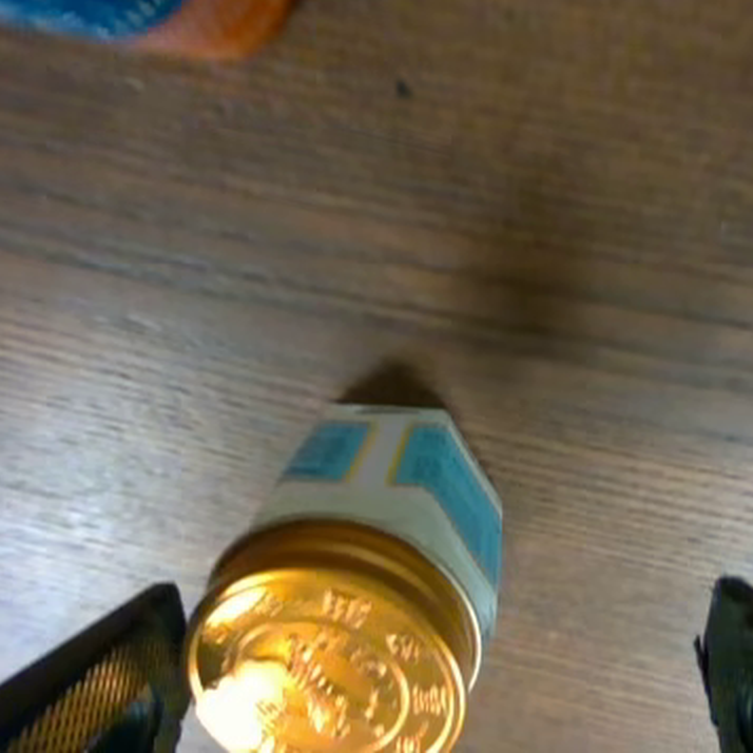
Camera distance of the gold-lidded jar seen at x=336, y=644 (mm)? 87 millimetres
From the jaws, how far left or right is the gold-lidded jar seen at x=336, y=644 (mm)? 14 millimetres left
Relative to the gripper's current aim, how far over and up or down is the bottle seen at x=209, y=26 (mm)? 33 millimetres left, 74 millimetres up
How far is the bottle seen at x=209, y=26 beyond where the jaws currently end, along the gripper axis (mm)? 36 millimetres
